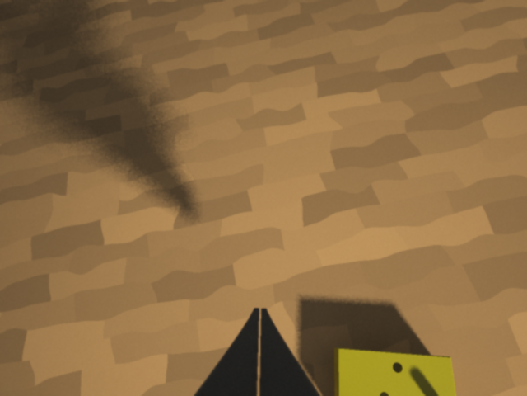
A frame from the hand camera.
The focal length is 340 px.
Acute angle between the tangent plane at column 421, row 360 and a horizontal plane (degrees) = 1
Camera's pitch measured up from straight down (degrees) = 25
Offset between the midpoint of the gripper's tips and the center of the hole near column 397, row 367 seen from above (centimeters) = 7
